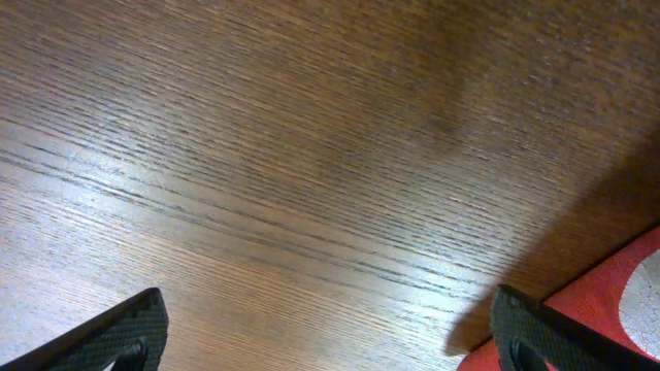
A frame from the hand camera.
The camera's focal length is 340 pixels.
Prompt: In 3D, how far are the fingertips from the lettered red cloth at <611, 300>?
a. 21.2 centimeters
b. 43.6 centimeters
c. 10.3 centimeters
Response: c

